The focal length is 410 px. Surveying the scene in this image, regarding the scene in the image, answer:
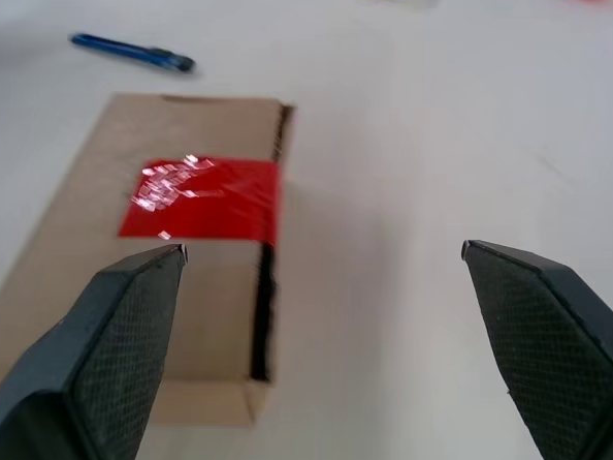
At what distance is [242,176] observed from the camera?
0.17 meters

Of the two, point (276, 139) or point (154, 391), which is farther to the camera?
point (276, 139)

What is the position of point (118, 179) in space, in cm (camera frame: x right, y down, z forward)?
(-8.0, -2.1, 17.2)

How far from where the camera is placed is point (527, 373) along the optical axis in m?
0.07

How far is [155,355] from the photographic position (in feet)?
0.27

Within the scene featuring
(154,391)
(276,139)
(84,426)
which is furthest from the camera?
(276,139)

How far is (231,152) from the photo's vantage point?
0.18m

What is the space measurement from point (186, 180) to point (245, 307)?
0.06m

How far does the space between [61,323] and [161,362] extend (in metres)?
0.03

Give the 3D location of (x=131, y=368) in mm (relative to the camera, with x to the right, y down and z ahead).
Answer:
(-30, 24, 71)

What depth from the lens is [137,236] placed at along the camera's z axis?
15.2 centimetres

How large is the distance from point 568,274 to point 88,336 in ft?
0.26

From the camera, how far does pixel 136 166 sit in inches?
6.93

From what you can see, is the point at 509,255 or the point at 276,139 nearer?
the point at 509,255

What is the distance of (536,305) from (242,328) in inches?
3.43

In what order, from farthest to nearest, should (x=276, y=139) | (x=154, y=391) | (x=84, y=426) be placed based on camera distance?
(x=276, y=139) > (x=154, y=391) > (x=84, y=426)

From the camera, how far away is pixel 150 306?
0.08 meters

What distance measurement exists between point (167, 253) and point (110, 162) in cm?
10.4

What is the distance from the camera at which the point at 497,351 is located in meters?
0.09

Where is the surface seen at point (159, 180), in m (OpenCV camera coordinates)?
(-0.062, -0.021, 0.170)

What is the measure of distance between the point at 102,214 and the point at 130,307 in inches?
4.08

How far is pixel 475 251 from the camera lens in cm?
9.9
